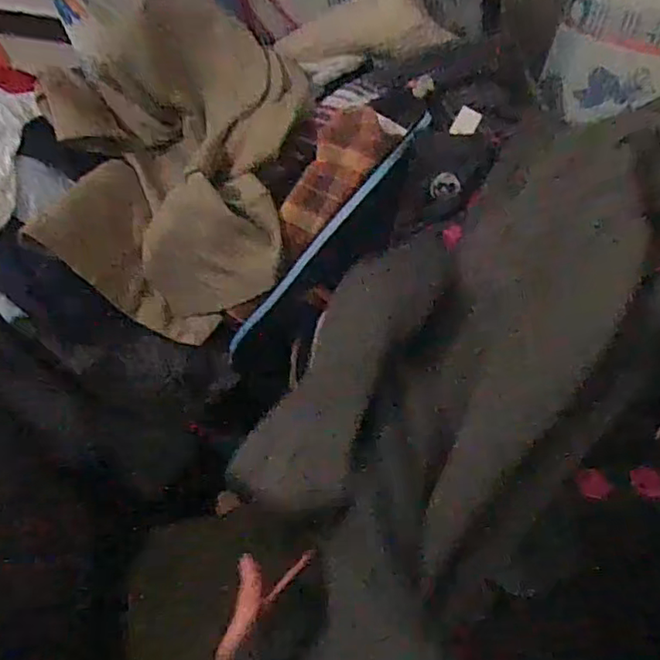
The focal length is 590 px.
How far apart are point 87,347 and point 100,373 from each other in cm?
5.1

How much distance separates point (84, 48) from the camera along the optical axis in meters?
1.065

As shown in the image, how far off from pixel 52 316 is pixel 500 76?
32.14 inches

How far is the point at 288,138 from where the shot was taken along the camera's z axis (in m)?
0.911

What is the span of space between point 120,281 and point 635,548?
0.864 metres

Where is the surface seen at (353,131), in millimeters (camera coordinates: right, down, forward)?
(35, -286, 874)

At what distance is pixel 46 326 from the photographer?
960mm

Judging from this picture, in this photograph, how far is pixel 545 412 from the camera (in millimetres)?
722

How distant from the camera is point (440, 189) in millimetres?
815

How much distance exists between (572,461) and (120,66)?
982mm

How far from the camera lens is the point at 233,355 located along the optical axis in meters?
0.999

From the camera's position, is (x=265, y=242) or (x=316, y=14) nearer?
(x=265, y=242)

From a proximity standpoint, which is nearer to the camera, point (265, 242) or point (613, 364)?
point (613, 364)

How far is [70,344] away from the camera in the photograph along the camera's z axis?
0.986 metres

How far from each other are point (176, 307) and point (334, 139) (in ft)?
1.283

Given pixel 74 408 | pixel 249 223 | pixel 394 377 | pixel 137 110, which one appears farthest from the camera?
pixel 137 110

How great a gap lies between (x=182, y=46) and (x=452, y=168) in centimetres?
56.4

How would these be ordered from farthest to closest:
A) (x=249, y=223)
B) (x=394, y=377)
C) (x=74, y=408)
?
(x=74, y=408)
(x=249, y=223)
(x=394, y=377)

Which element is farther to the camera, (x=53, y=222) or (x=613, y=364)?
(x=53, y=222)

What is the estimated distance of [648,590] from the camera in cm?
67.3

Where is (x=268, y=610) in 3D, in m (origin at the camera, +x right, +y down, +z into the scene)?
(-0.047, 0.211, 0.438)

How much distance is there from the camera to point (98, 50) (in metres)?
1.059

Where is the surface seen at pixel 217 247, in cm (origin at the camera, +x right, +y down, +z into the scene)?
(-16.7, -12.1, 88.4)
